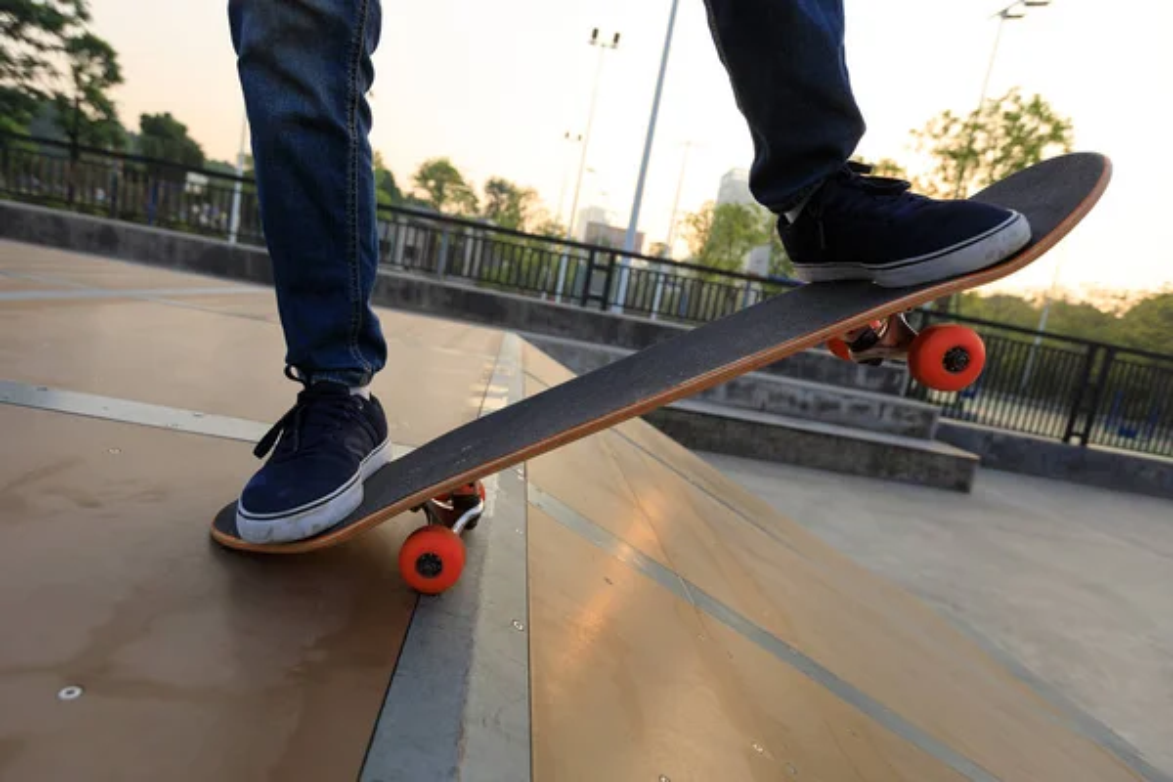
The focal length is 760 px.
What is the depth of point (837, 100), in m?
0.67
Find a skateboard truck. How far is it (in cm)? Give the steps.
Position in the image: (917, 348)
Endpoints: (829, 339), (984, 362)
Size in the image = sqrt((984 - 829)**2 + (362 - 339)**2) = 157 px
Actual size ~ 14.1 cm
Depth = focal length * actual size / size in the image = 760 * 14.1 / 157 = 68.3 cm
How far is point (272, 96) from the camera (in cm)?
57.8
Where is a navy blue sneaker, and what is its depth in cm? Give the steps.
Position in the image: (894, 233)
Endpoints: (779, 229), (1029, 237)
Size in the image = sqrt((1029 - 779)**2 + (237 - 229)**2) = 250 px
Actual size ~ 21.8 cm
Depth = focal length * actual size / size in the image = 760 * 21.8 / 250 = 66.3 cm
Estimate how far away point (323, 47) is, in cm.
58.0
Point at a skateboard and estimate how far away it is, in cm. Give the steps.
Position in the image: (695, 372)
Endpoints: (225, 544), (1109, 176)
Size in the image = sqrt((1109 - 225)**2 + (544 - 176)**2) = 958 px
Actual size ~ 79.3 cm
Depth = focal length * actual size / size in the image = 760 * 79.3 / 958 = 62.9 cm
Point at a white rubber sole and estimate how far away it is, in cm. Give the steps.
Position in the image: (933, 260)
Endpoints: (798, 278), (1029, 239)
Size in the image = sqrt((1029 - 798)**2 + (278 - 239)**2) = 234 px
Actual size ~ 19.0 cm
Depth = focal length * actual size / size in the image = 760 * 19.0 / 234 = 61.7 cm
